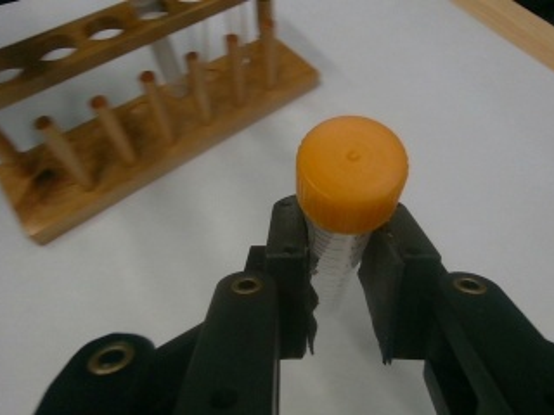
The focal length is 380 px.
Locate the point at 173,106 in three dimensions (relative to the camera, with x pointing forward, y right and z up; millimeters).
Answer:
(292, -78, 77)

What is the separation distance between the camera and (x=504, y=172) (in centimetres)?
27.1

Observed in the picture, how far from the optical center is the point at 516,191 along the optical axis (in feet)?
0.860

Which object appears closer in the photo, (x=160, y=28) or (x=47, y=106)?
(x=160, y=28)

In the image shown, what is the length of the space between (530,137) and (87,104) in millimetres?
359

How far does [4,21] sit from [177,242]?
0.307 meters

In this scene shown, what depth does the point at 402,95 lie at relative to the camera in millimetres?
314

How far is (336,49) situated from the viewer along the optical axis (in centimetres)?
34.8

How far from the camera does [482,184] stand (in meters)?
0.266

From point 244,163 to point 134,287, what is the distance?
0.113 metres

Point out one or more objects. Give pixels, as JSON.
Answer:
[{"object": "wooden rack", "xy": [148, 113]}]

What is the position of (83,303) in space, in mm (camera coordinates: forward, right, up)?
(228, -113, -57)

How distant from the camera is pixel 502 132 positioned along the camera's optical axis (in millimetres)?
292

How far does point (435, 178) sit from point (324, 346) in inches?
5.74

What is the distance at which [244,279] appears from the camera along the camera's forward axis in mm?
72

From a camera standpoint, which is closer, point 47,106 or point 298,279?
point 298,279

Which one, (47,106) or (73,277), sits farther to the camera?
(47,106)

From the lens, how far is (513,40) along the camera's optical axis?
38.3cm
